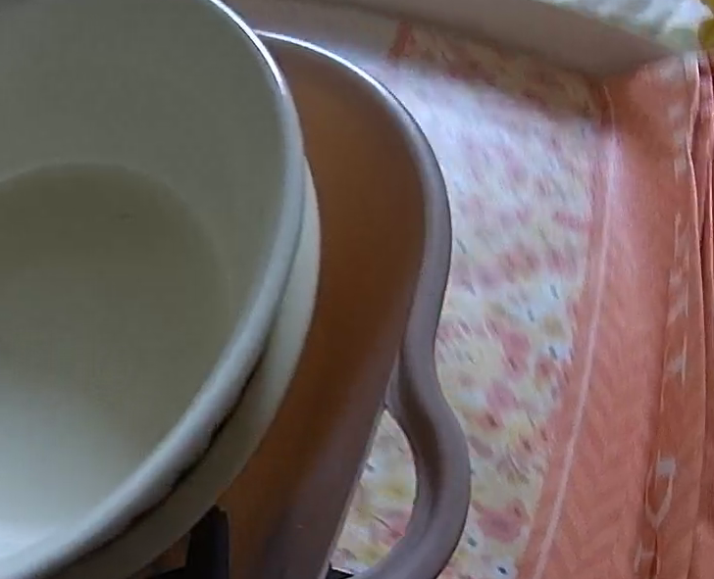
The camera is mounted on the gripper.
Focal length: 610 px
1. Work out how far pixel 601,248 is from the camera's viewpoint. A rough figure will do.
Roughly 23 centimetres.
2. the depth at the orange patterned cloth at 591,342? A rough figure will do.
I'd say 21 centimetres.
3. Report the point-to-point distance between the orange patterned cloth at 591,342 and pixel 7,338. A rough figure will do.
Somewhere around 19 centimetres.
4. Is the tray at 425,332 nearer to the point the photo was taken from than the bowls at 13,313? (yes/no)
Yes
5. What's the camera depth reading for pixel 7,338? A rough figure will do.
Pixel 7,338 sits about 11 centimetres away.
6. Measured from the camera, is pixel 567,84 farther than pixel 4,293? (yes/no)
Yes
